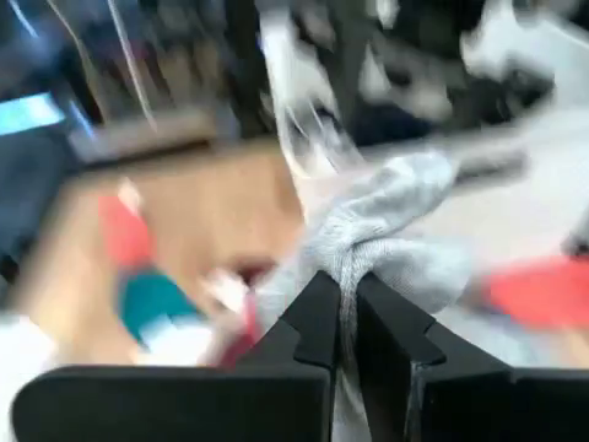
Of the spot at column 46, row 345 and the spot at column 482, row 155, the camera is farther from the spot at column 482, row 155.
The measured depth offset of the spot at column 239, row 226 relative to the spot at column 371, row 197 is 483 mm.
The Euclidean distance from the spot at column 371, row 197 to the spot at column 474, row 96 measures 205 mm.
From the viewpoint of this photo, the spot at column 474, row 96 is 272 mm away.
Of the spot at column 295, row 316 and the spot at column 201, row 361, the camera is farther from the spot at column 201, row 361.
